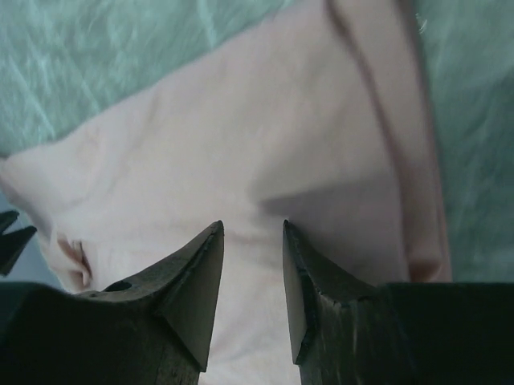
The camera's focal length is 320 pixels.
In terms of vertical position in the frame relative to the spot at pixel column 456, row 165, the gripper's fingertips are further down.
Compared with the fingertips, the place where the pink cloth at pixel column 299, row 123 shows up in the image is higher.
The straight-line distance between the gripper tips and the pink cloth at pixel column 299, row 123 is 2.2 in.
